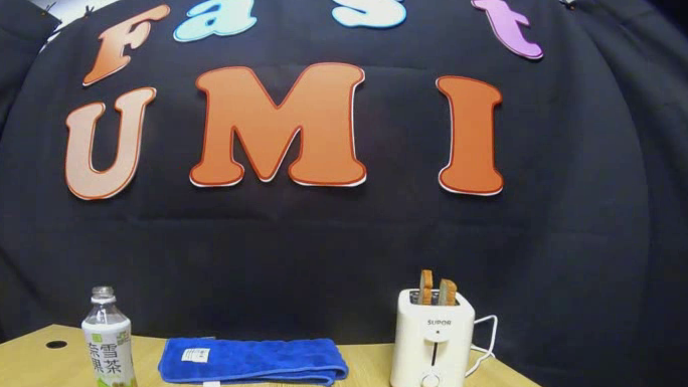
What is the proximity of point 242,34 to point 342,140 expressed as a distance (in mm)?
453

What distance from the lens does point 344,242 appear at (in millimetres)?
730

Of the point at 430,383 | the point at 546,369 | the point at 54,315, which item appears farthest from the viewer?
the point at 546,369

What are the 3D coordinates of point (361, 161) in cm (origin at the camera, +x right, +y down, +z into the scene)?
(4.2, -8.6, 75.2)

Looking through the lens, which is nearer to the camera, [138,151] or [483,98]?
[138,151]

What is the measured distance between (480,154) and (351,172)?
336 mm

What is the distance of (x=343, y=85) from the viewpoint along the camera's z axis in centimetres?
76.8

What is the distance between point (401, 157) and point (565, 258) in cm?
52.8

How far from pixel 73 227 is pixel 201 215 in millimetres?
352

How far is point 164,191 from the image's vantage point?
674mm

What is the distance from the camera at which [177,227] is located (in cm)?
67.1

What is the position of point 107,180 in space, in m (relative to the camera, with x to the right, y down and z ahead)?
(-0.567, -0.073, 0.642)

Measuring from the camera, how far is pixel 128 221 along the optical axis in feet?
2.11

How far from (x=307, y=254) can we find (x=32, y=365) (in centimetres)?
70.0

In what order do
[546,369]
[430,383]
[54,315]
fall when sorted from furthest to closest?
[546,369] > [54,315] > [430,383]

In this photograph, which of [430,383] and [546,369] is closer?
[430,383]

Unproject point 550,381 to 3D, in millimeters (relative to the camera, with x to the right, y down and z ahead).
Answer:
(600, 511, 603)

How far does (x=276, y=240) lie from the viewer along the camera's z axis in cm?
71.2

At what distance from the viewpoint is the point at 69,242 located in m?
0.59

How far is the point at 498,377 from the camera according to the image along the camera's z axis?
0.50 m

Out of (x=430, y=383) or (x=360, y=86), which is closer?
(x=430, y=383)

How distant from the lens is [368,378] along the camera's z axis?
0.53 meters

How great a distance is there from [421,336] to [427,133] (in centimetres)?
52.9
